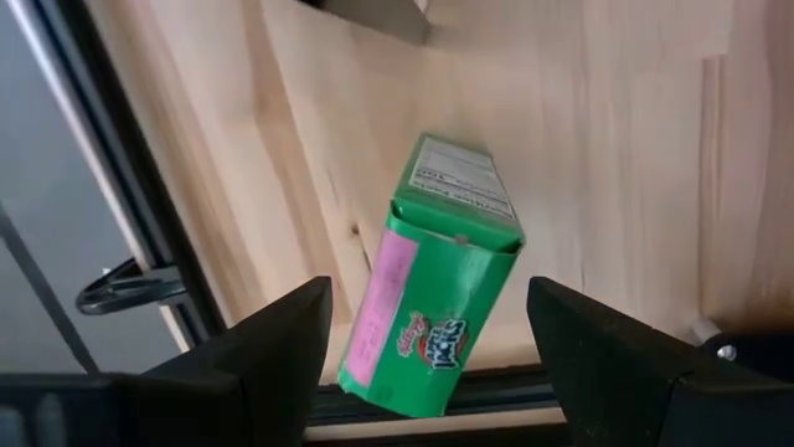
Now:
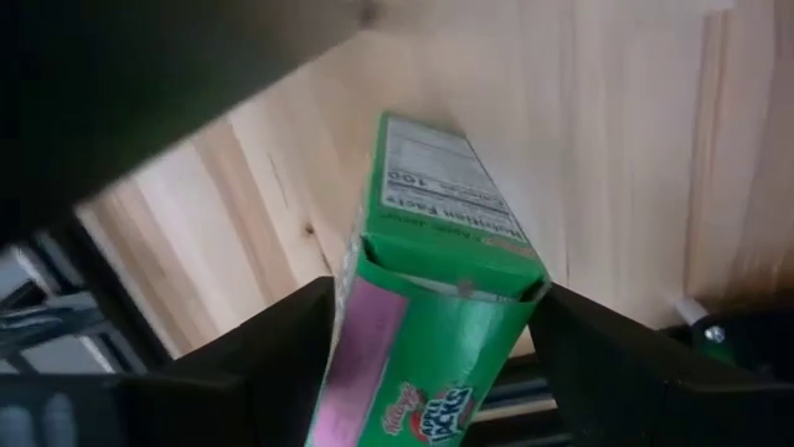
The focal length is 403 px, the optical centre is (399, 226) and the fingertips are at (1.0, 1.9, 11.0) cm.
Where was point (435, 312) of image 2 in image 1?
[438, 253]
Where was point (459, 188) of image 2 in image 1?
[471, 184]
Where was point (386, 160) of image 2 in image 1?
[417, 161]
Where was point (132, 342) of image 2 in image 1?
[200, 311]
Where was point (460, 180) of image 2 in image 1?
[474, 180]
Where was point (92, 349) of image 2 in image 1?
[167, 316]
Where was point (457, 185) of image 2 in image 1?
[470, 183]
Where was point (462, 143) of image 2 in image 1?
[486, 160]
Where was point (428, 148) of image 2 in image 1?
[454, 159]
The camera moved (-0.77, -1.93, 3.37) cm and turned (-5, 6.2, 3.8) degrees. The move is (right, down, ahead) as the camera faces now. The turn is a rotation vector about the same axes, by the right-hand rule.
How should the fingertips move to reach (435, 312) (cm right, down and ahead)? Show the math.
Same point in image 1: (438, 253)
Lens distortion: small
Corrected for the turn = (438, 253) rotated by (5, -6.2, -3.8) degrees = (395, 217)
Parallax in y = 217 - 312 = -95 px
Pixels from centre = 217 - 226 = -9 px
Depth = (focal length * move down - pixels from centre * move ahead) / parallax = (403 * (-1.93) - (-9) * 3.37) / (-95) = (-777.79 - (-30.33)) / (-95) = -747.46 / (-95) = 7.9 cm
Right of the camera = (x - centre x) * depth / focal length = (435 - 399) * 7.9 / 403 = 0.7 cm
Down from the camera = (y - centre y) * depth / focal length = (312 - 226) * 7.9 / 403 = 1.7 cm
From the fingertips = (right, down, depth) - fingertips = (0.7, 1.7, 7.9) - (1.0, 1.9, 11.0) = (-0.3, -0.2, -3.1) cm
Between the fingers? maybe
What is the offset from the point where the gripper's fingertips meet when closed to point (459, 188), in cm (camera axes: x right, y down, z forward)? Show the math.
Same point in image 1: (471, 184)
Lens distortion: small
Corrected for the turn = (471, 184) rotated by (5, -6.2, -3.8) degrees = (423, 146)
Parallax in y = 146 - 188 = -42 px
Pixels from centre = 146 - 226 = -80 px
Depth = (focal length * move down - pixels from centre * move ahead) / parallax = (403 * (-1.93) - (-80) * 3.37) / (-42) = (-777.79 - (-269.6)) / (-42) = -508.19 / (-42) = 12.1 cm
Right of the camera = (x - centre x) * depth / focal length = (459 - 399) * 12.1 / 403 = 1.8 cm
Down from the camera = (y - centre y) * depth / focal length = (188 - 226) * 12.1 / 403 = -1.1 cm
From the fingertips = (right, down, depth) - fingertips = (1.8, -1.1, 12.1) - (1.0, 1.9, 11.0) = (0.8, -3.0, 1.1) cm
Between the fingers? no
